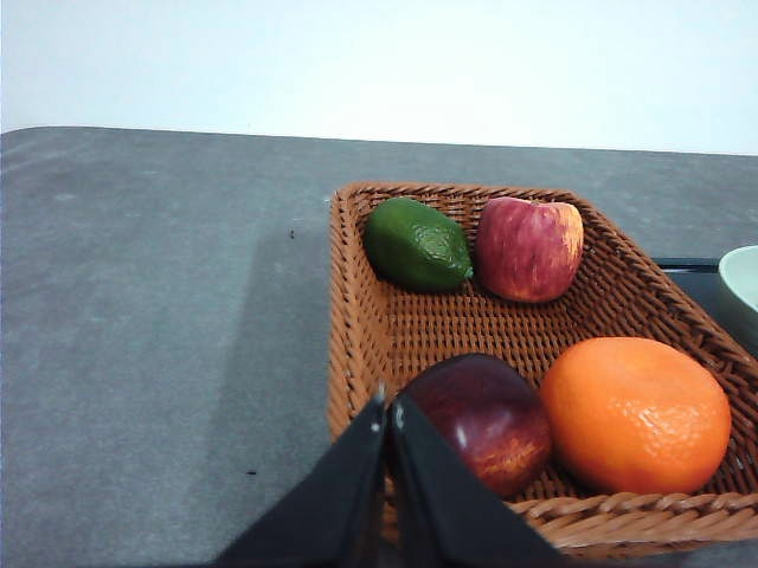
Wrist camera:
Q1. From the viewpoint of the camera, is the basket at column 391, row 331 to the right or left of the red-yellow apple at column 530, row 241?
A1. Left

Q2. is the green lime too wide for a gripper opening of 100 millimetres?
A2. No

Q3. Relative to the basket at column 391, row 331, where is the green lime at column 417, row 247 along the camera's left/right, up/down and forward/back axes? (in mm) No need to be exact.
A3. 17 millimetres to the right, 54 millimetres up, 13 millimetres forward

